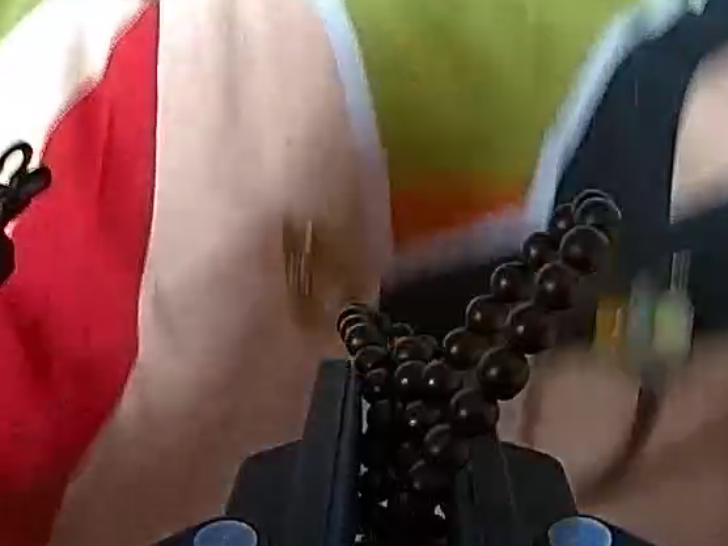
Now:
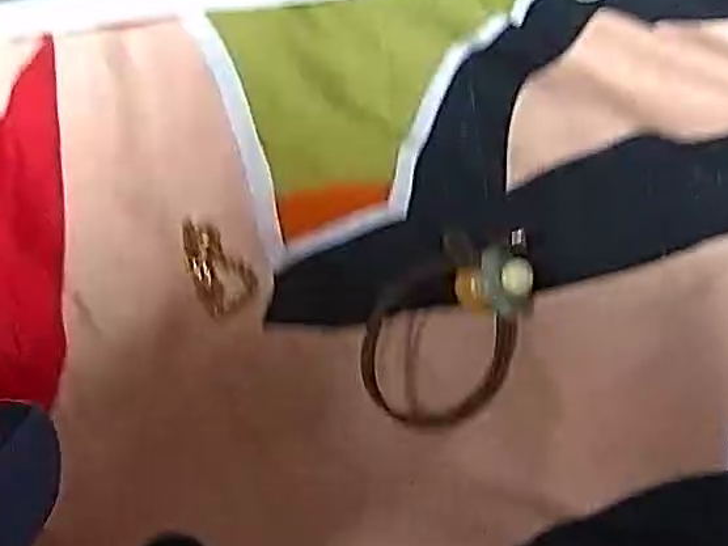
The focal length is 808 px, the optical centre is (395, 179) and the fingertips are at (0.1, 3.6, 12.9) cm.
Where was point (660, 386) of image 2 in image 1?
out of view
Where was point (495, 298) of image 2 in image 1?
[644, 337]
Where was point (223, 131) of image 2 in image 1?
[337, 112]
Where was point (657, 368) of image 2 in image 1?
out of view
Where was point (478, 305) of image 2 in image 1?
[623, 345]
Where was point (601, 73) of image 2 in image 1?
out of view
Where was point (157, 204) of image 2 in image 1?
[256, 193]
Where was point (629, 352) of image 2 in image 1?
out of view
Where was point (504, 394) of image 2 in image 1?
[643, 457]
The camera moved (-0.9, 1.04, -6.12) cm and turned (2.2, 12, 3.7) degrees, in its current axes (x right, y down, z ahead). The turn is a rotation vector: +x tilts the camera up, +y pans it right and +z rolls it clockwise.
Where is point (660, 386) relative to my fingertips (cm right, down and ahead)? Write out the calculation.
Same point in image 1: out of view, so can't triangulate
Depth ≈ 25.4 cm
Right of the camera ≈ 8.9 cm
Down from the camera ≈ 7.0 cm
Offset = (right, down, depth) - fingertips = (8.9, 7.0, 25.4) - (0.1, 3.6, 12.9) = (8.8, 3.4, 12.5) cm
Would closing now pinch that exact spot? no
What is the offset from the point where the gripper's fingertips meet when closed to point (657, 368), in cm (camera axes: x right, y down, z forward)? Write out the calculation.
Same point in image 1: out of view, so can't triangulate
Depth ≈ 25.8 cm
Right of the camera ≈ 8.9 cm
Down from the camera ≈ 6.4 cm
Offset = (right, down, depth) - fingertips = (8.9, 6.4, 25.8) - (0.1, 3.6, 12.9) = (8.8, 2.8, 12.9) cm
Would closing now pinch that exact spot? no
